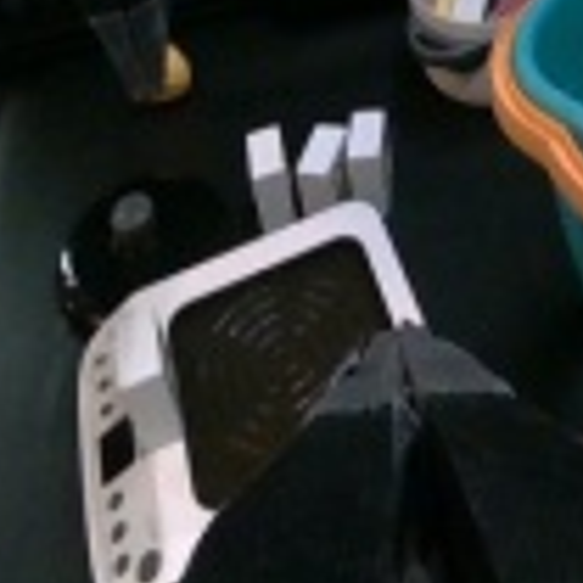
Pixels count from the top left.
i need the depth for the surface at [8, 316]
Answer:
Roughly 56.7 cm
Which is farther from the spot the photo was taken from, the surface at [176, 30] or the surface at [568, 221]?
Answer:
The surface at [176, 30]
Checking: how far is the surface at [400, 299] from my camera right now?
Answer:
Roughly 44.6 cm
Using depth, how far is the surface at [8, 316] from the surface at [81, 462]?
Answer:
Roughly 12.4 cm
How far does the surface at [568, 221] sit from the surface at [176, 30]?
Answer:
Roughly 40.5 cm
